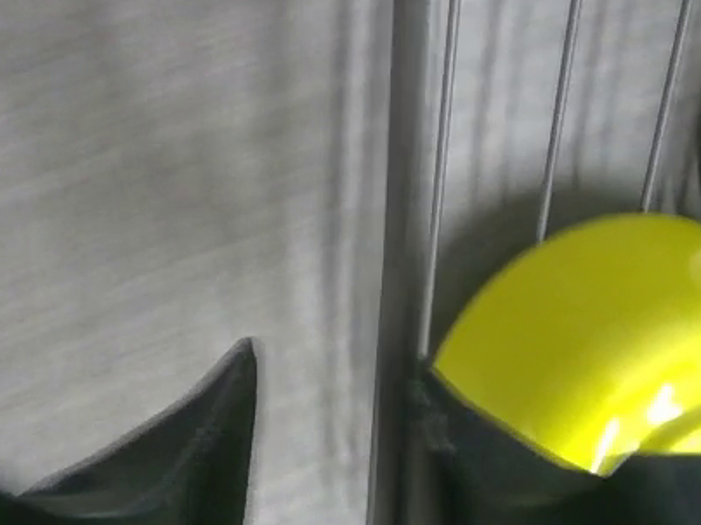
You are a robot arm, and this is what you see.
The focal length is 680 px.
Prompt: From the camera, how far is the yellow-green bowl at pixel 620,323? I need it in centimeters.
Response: The camera is 15.8 centimeters from the yellow-green bowl at pixel 620,323.

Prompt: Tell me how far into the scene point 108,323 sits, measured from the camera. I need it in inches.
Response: It's about 7.6 inches away.

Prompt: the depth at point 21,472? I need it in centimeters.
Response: 20.5 centimeters.

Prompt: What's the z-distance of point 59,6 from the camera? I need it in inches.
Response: About 6.3 inches from the camera.

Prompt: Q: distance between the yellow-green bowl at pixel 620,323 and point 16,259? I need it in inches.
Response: About 6.1 inches, straight-line.

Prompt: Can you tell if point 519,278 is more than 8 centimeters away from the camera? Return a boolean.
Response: true

